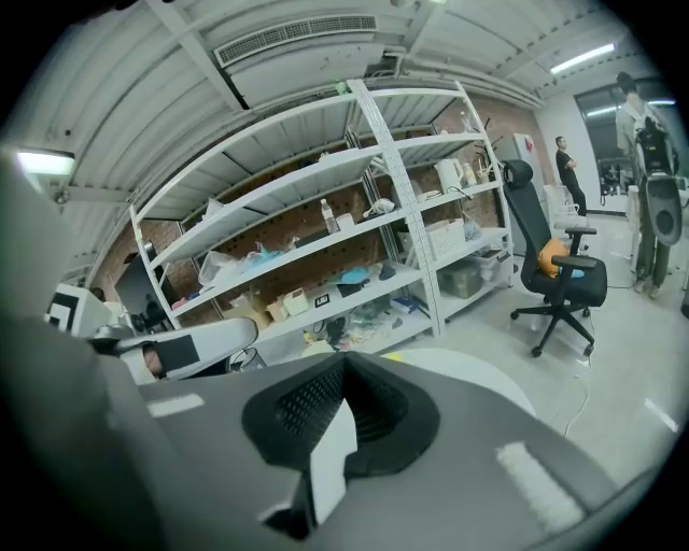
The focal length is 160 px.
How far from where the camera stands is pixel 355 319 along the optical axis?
1.374 m

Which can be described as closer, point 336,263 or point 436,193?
point 436,193

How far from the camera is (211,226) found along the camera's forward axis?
2.789ft

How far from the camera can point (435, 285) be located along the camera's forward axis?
3.454ft

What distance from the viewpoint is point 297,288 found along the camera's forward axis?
1.605 meters

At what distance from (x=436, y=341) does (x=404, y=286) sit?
64.4cm

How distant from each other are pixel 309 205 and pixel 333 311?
102.0 centimetres

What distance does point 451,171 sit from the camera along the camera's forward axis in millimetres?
988

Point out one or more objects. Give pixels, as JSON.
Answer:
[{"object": "plate", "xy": [484, 382]}]

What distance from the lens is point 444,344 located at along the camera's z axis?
1058 mm

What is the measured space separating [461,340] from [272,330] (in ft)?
4.428

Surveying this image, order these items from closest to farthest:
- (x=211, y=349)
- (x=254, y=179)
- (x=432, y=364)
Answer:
(x=211, y=349) < (x=432, y=364) < (x=254, y=179)

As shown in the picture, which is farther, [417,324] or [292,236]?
[292,236]

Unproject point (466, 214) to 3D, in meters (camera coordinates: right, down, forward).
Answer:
(1.332, -0.654, 1.512)

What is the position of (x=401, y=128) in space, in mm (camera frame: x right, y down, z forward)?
(556, -1483, 1293)

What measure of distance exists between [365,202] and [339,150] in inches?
22.88

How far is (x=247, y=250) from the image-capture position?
1.481 m

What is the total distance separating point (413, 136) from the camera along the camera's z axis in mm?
1360
